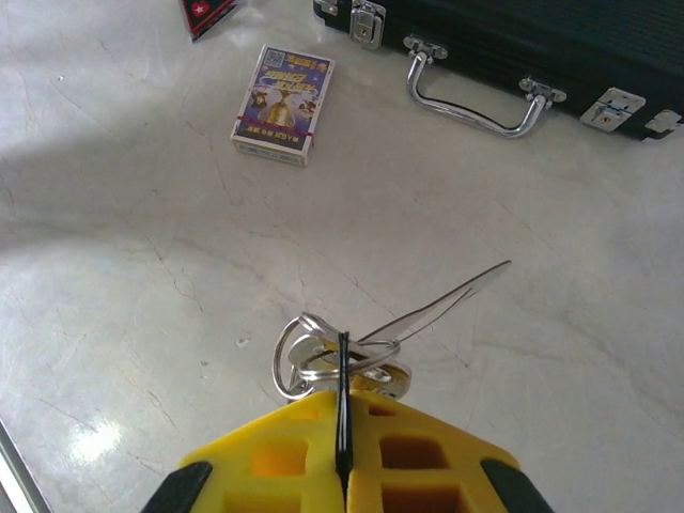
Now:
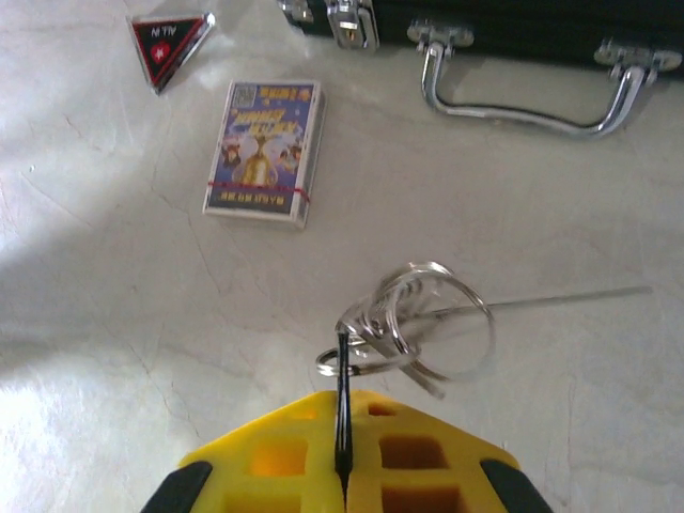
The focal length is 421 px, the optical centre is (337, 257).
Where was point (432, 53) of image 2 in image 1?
[419, 59]
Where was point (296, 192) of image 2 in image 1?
[308, 136]
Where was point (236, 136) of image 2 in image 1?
[265, 86]
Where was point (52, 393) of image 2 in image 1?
[66, 269]
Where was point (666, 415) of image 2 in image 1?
[532, 314]
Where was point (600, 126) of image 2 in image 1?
[516, 129]
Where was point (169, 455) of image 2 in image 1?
[173, 325]
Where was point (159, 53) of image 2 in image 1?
[199, 9]
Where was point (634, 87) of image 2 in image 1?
[539, 107]
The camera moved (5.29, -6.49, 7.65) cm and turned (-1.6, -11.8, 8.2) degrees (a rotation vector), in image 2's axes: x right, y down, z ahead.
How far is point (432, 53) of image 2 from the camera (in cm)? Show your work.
In image 1: (419, 59)
Lens distortion: small
Corrected for the turn = (419, 59) rotated by (1.6, 11.8, -8.2) degrees = (483, 16)
Parallax in x = 483 − 432 = 51 px
Pixels from centre = 483 − 337 = 146 px
Depth = (focal length × move right − pixels from centre × move ahead) ÷ parallax = (421 × 5.29 − 146 × 7.65) ÷ 51 = (2227.09 − 1116.9) ÷ 51 = 1110.19 ÷ 51 = 21.8 cm
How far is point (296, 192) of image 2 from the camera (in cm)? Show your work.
In image 1: (308, 136)
Lens distortion: small
Corrected for the turn = (308, 136) rotated by (1.6, 11.8, -8.2) degrees = (377, 122)
Parallax in x = 377 − 296 = 81 px
Pixels from centre = 377 − 337 = 40 px
Depth = (focal length × move right − pixels from centre × move ahead) ÷ parallax = (421 × 5.29 − 40 × 7.65) ÷ 81 = (2227.09 − 306) ÷ 81 = 1921.09 ÷ 81 = 23.7 cm
